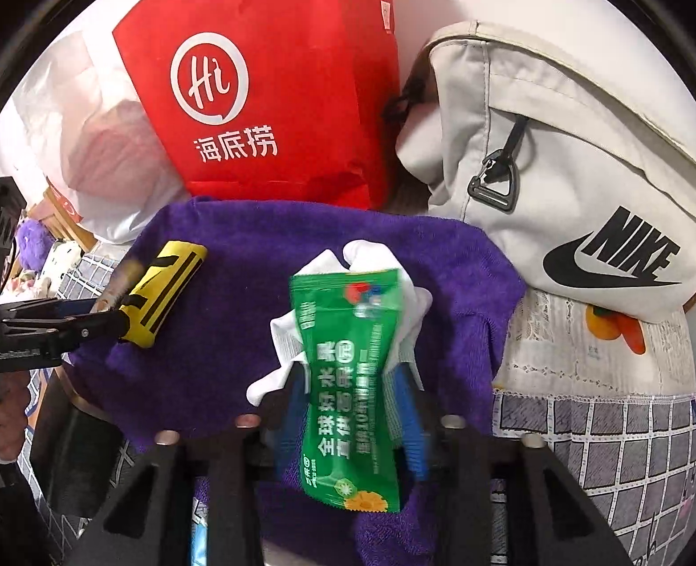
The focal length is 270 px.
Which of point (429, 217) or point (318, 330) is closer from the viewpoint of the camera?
point (318, 330)

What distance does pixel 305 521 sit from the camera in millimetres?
104

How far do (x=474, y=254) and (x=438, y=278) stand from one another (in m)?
0.029

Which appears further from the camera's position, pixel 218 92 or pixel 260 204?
pixel 260 204

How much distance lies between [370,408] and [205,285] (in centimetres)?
18.0

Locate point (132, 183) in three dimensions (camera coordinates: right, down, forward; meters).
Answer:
(-0.253, -0.122, 0.234)

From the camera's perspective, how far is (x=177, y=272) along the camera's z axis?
0.649 ft

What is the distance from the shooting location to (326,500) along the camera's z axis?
0.107 meters

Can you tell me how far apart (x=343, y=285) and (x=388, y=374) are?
47 mm

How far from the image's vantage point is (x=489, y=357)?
128 mm

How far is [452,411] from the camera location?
0.398 ft

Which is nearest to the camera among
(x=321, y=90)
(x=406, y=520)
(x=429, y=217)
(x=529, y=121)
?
(x=406, y=520)

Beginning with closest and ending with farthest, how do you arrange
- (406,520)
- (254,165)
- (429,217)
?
(406,520) < (429,217) < (254,165)

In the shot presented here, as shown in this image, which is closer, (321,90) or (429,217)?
(321,90)

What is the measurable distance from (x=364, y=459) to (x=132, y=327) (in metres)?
0.191

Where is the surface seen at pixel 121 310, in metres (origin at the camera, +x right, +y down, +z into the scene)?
(-0.175, 0.018, 0.158)

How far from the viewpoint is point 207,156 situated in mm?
214

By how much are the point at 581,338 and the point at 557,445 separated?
0.087 metres

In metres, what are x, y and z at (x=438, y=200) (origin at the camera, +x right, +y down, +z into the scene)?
(0.070, -0.065, 0.199)

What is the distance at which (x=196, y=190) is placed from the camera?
0.867ft

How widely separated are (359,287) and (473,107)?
0.439 feet

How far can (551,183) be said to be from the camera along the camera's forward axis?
0.122 meters

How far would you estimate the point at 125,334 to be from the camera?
0.160 metres
